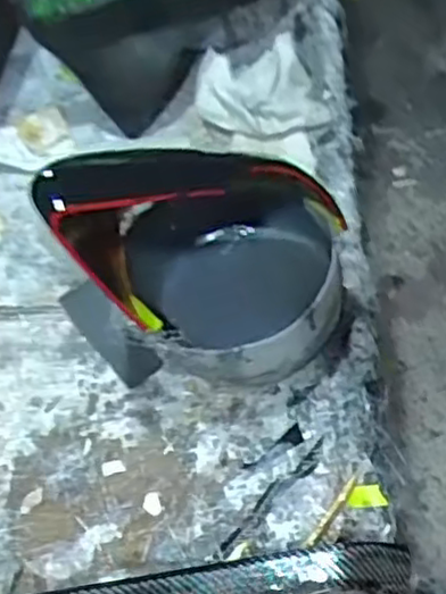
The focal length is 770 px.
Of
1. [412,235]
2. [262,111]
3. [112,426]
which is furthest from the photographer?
[412,235]

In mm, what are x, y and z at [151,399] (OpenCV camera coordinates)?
(-64, 95, 707)

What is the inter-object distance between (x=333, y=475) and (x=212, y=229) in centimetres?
24.8

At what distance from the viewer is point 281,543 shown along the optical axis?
62.0 cm

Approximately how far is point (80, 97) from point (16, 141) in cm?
8.2

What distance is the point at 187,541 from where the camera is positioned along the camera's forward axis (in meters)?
0.640

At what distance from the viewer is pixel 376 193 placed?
157.9 cm

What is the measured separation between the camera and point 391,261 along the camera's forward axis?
4.879ft

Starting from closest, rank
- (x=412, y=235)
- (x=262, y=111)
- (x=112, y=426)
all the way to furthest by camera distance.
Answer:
(x=112, y=426) → (x=262, y=111) → (x=412, y=235)

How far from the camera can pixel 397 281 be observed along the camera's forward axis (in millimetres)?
1464

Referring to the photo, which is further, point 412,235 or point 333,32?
point 412,235

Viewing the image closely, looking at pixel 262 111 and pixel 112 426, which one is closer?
pixel 112 426

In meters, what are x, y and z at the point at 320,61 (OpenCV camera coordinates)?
(0.103, -0.236, 0.836)

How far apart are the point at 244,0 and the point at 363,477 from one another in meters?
0.466

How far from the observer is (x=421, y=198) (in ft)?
5.220

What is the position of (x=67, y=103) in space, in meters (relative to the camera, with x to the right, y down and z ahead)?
(-0.157, -0.194, 0.865)

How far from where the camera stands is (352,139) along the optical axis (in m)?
0.813

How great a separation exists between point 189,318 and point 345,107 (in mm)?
268

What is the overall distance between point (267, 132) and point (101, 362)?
0.888ft

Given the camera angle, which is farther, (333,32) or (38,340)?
(333,32)

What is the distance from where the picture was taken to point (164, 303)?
0.763 m

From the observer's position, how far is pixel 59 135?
2.706ft

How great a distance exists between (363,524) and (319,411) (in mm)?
105
